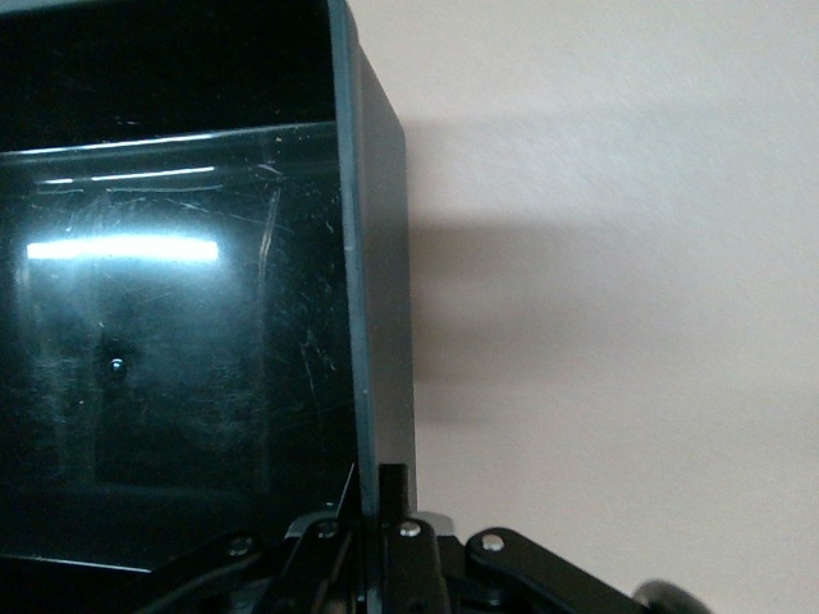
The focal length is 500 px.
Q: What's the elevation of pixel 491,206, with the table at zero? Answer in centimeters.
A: 0.0
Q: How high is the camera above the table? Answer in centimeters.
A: 26.2
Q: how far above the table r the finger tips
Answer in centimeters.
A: 11.9
